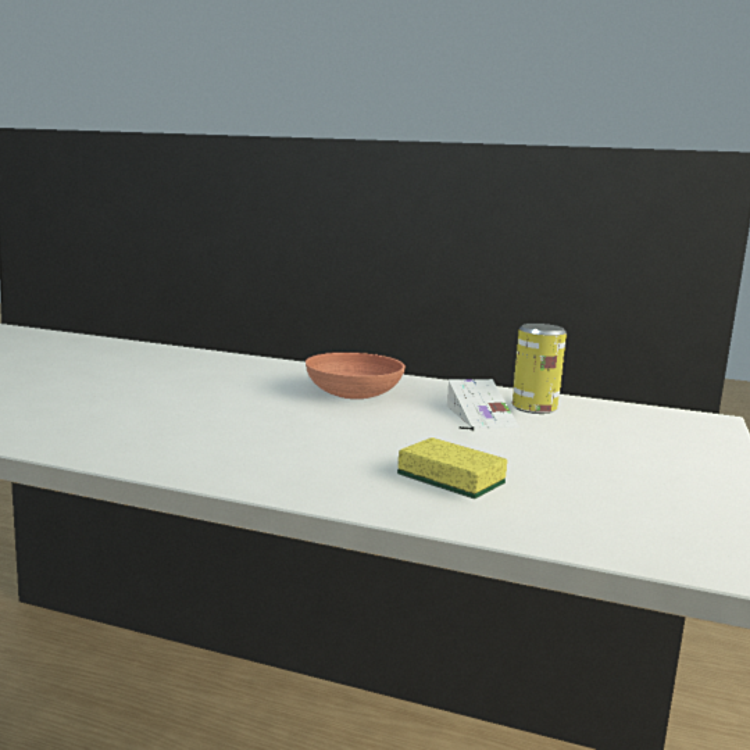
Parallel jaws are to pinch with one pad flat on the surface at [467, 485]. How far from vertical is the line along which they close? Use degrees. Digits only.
88
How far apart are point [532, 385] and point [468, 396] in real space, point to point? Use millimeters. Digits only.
94
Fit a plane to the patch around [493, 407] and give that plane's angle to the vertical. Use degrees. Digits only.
69
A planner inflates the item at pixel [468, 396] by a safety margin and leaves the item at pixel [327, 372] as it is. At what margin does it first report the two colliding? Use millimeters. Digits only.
70
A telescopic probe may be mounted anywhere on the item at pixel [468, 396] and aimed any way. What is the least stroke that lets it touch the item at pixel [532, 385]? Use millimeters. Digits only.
28
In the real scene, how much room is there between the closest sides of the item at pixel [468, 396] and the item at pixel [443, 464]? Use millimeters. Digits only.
147
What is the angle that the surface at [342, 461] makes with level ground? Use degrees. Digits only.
0
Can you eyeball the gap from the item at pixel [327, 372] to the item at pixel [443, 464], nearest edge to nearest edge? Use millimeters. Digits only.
221
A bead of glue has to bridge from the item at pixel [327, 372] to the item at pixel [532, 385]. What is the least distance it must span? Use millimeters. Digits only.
162
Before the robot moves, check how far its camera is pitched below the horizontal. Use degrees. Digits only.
14
